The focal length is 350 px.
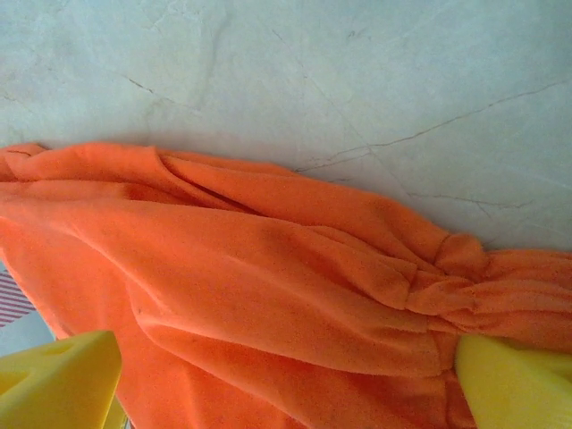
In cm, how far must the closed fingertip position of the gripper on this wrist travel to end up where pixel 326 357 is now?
1.5

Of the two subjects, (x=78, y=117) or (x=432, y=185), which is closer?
(x=432, y=185)

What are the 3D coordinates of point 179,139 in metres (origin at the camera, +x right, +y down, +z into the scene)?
(-0.046, -0.034, 0.156)

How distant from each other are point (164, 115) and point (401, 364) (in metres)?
0.134

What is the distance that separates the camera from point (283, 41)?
10.5 centimetres

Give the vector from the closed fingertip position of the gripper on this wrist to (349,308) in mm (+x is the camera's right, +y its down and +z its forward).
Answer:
(17, -10, 3)

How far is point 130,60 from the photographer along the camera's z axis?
0.156 metres

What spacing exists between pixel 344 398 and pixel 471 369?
38 mm

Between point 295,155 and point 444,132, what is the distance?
0.158 feet

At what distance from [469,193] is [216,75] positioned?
93 mm

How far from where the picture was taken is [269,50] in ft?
0.358

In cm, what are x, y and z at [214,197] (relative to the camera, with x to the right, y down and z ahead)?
(-2.5, -0.7, 13.2)

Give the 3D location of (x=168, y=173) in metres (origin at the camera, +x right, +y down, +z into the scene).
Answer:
(-0.046, -0.017, 0.141)

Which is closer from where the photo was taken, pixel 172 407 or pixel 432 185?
pixel 432 185

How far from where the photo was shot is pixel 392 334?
0.311ft

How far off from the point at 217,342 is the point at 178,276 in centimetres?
2.8

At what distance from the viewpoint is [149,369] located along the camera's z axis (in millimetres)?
159

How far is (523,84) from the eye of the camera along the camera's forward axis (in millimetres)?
74

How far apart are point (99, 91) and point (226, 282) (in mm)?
135

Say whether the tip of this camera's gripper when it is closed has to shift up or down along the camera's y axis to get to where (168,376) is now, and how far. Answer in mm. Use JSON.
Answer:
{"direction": "down", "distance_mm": 35}

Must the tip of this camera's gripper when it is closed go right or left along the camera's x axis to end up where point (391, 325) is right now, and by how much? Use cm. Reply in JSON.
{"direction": "right", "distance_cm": 2.7}

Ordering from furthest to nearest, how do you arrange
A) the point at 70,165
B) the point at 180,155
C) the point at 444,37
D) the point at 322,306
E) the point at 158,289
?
the point at 70,165 → the point at 180,155 → the point at 158,289 → the point at 322,306 → the point at 444,37

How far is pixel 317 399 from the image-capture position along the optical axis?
10.8cm

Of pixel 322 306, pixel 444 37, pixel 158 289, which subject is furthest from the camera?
pixel 158 289

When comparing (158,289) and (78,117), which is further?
(78,117)

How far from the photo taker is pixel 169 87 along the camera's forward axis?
14.6cm

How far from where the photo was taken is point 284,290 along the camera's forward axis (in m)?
0.105
